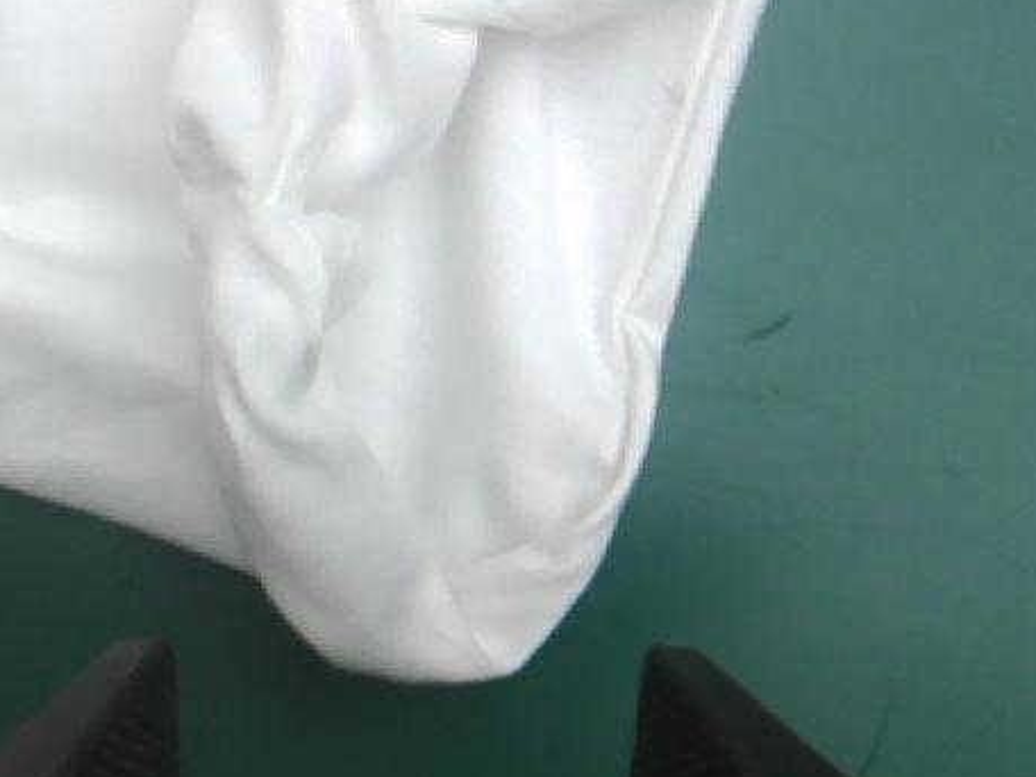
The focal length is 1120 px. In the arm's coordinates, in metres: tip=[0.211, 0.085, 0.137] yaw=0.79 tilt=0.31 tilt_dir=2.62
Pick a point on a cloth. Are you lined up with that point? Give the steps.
Cloth: pixel (269, 253)
Where the gripper would land: (425, 636)
Gap right in the image ≈ -0.020 m
Gap up in the image ≈ 0.053 m
Image right, in the arm's axes = (cos(yaw), sin(yaw)) = (cos(0.79), sin(0.79)) = (0.704, 0.710)
Image up, in the arm's axes = (-sin(yaw), cos(yaw)) = (-0.710, 0.704)
Move = gap right * image right + gap up * image up = -0.020 * (0.704, 0.710) + 0.053 * (-0.710, 0.704) = (-0.052, 0.023) m
Target = tip + move = (0.211, 0.085) + (-0.052, 0.023) = (0.159, 0.108) m
Distance to move = sqrt((-0.052)^2 + 0.023^2) = 0.057 m
Lined up (within 0.02 m)? 0.057 >= 0.02, so no
